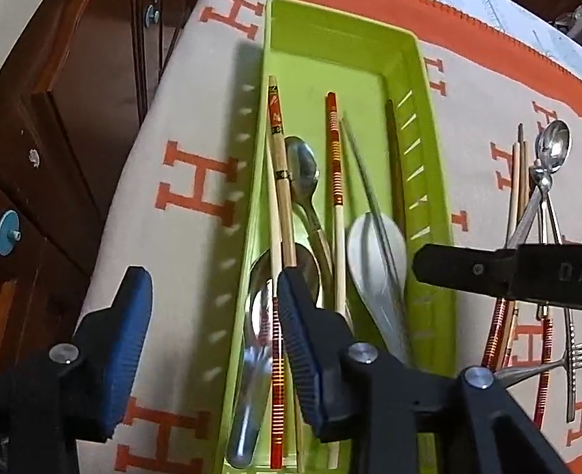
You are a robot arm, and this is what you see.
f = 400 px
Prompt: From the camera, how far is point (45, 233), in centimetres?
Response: Estimated at 33.8cm.

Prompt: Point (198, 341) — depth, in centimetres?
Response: Around 20.4cm.

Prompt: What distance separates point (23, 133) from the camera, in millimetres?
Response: The depth is 243mm.

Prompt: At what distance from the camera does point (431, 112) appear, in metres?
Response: That's 0.244m.

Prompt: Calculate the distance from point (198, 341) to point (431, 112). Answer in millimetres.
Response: roughly 197mm

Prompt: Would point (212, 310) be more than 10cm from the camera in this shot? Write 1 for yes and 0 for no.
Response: 1

